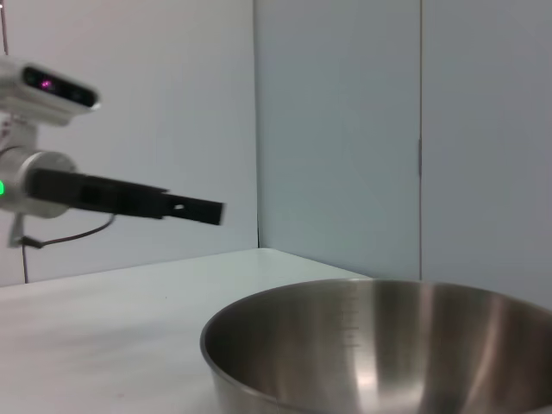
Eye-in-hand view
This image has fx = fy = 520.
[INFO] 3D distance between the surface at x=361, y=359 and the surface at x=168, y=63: 25.3in
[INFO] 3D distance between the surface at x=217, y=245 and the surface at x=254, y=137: 8.2in
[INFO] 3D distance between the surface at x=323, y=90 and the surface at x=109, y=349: 18.4in
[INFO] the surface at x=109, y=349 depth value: 20.1in
